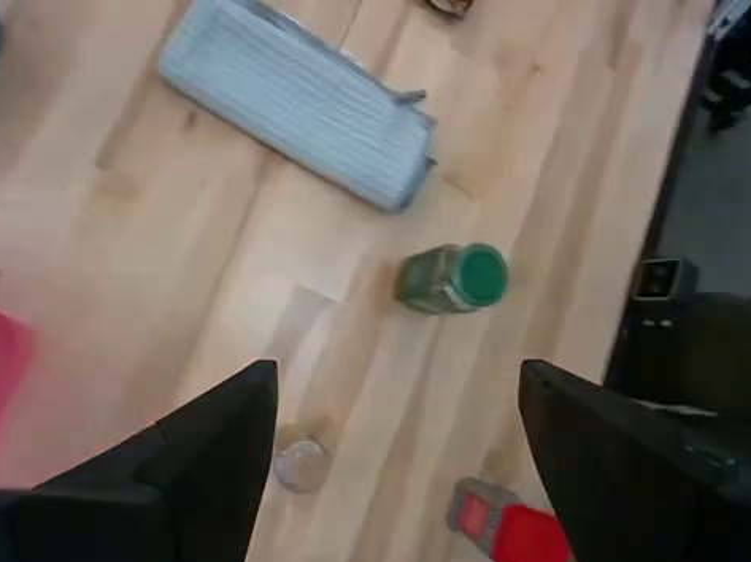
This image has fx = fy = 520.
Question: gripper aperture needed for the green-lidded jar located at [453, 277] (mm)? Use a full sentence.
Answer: A gripper closing on the green-lidded jar located at [453, 277] needs an opening of about 49 mm.

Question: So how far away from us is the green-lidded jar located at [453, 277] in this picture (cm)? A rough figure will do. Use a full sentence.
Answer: The estimated depth of the green-lidded jar located at [453, 277] from the camera is 35 cm.

